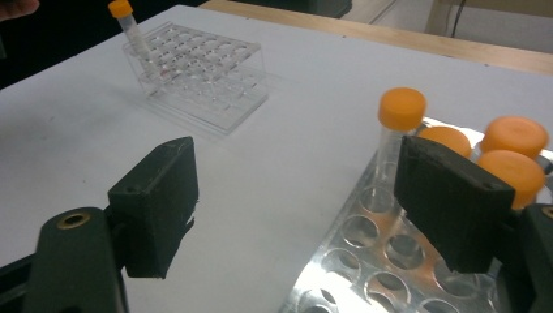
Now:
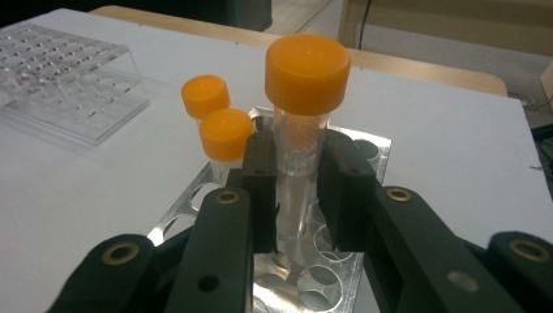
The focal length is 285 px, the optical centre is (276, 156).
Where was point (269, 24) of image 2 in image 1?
[348, 9]
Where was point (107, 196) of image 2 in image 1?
[244, 183]
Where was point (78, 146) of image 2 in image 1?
[212, 135]
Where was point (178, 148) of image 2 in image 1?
[301, 142]
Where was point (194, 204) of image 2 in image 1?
[364, 205]
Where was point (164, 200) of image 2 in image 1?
[296, 192]
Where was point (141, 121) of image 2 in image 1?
[263, 114]
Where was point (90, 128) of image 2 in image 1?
[222, 119]
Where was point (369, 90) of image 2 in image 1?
[500, 90]
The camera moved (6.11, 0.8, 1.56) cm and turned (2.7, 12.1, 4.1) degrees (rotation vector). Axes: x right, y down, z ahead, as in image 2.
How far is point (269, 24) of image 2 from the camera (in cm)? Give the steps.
Match in image 1: (348, 9)
Lens distortion: small
Corrected for the turn = (348, 9) rotated by (-2.7, -12.1, -4.1) degrees = (276, 27)
Disparity in x = 276 - 269 = 7 px, too small to triangulate
Estimated depth ≈ 206.8 cm
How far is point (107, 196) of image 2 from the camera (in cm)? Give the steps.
Match in image 1: (244, 183)
Lens distortion: small
Corrected for the turn = (244, 183) rotated by (-2.7, -12.1, -4.1) degrees = (183, 203)
Disparity in x = 183 - 107 = 76 px
Pixels from centre = 183 - 276 = -93 px
Depth = (focal length * move right - pixels from centre * move ahead) / disparity = (285 * 6.11 - (-93) * 1.56) / 76 = (1741.35 - (-145.08)) / 76 = 1886.43 / 76 = 24.8 cm
